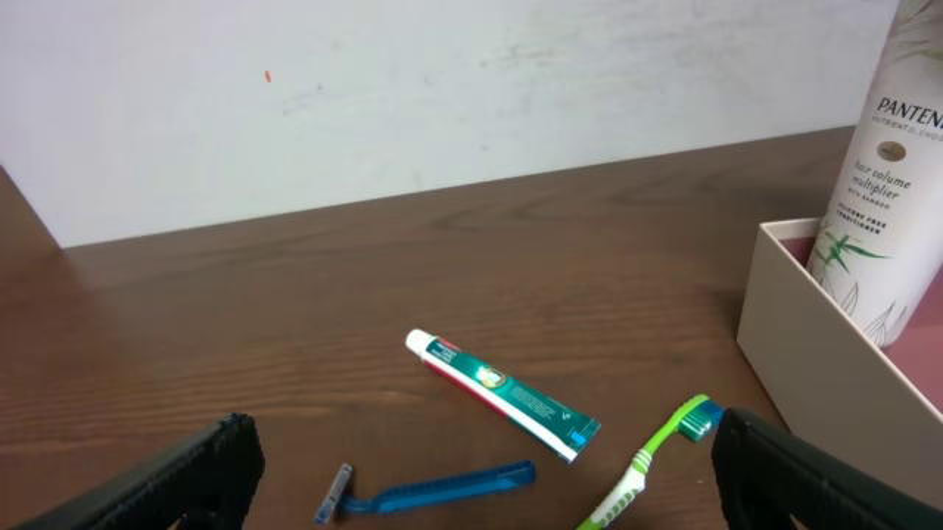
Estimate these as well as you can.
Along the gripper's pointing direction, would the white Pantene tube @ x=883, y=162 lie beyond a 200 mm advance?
No

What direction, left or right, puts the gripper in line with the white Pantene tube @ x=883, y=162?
Going by the photo, right.

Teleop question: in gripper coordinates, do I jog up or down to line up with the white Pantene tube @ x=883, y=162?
It's up.

